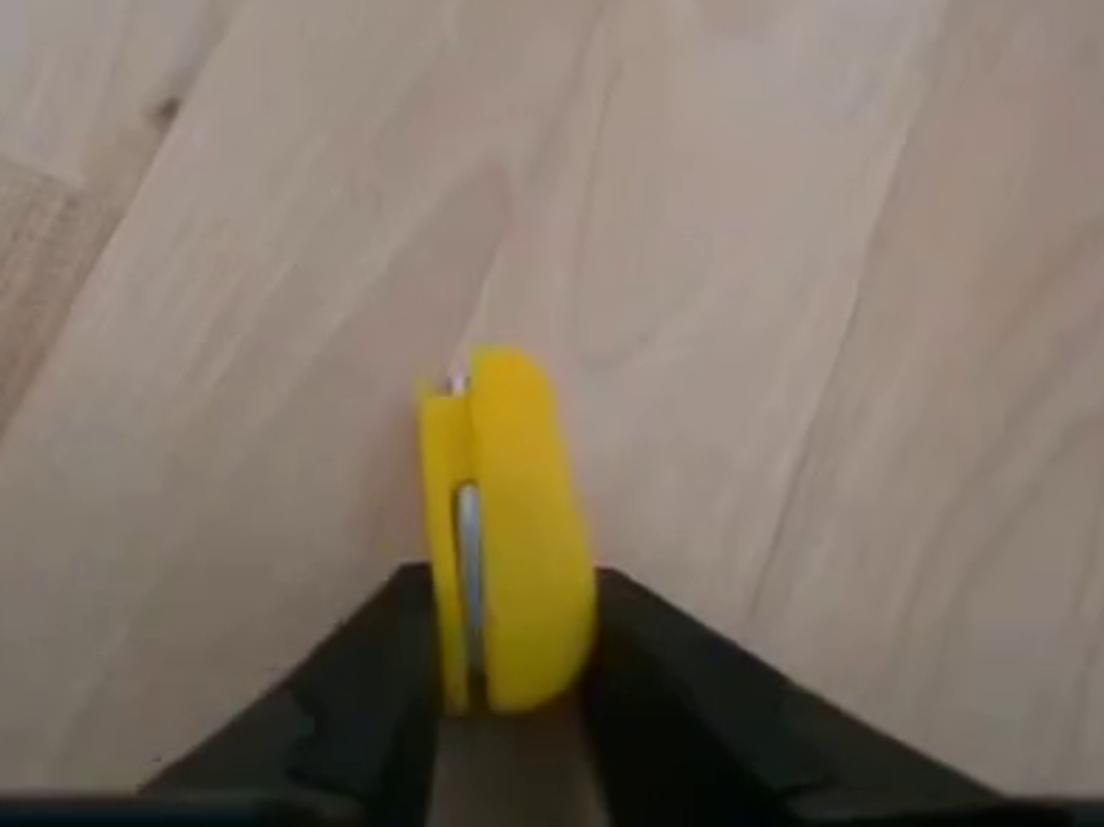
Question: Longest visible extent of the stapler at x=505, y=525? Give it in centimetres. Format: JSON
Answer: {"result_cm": 4.2}

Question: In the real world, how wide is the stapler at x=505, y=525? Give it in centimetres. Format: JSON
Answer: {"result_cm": 1.7}

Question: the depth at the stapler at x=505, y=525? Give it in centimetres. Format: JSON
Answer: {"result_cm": 9.8}

